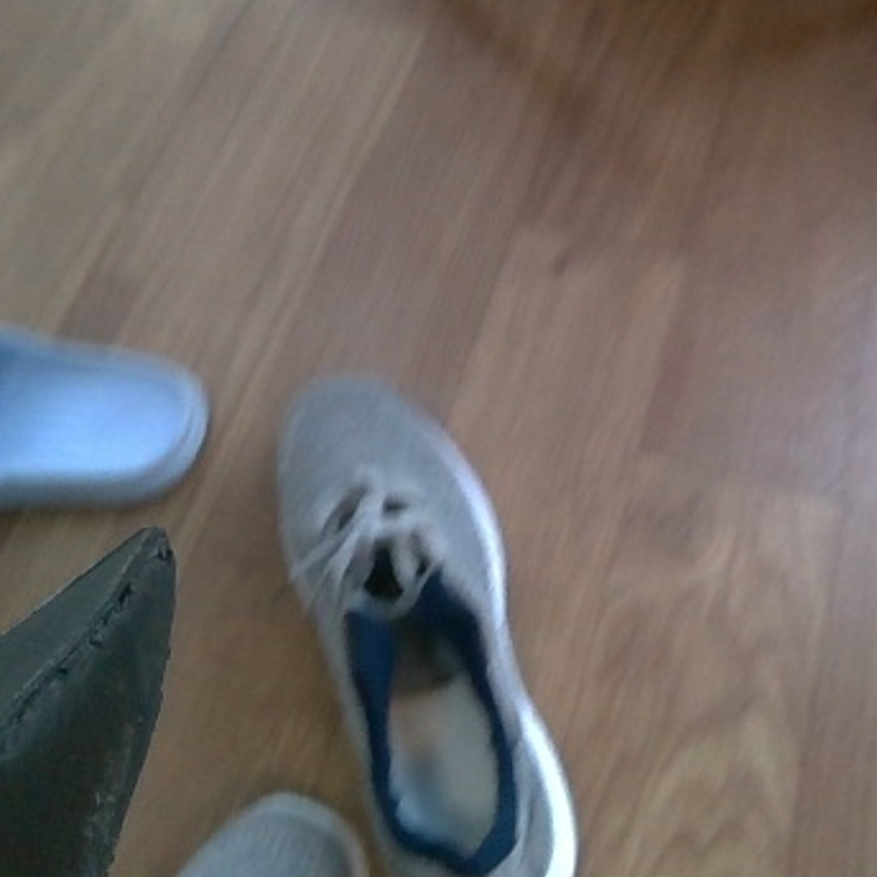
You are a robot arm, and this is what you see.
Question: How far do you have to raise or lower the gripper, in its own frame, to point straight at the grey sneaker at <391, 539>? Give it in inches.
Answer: Move the gripper 8.7 in down.

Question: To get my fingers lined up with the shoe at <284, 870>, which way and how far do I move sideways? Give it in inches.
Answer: 4.1 in left, approximately.

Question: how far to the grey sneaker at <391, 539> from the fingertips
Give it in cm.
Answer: 34.4 cm.

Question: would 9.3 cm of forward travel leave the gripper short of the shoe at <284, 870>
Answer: Yes

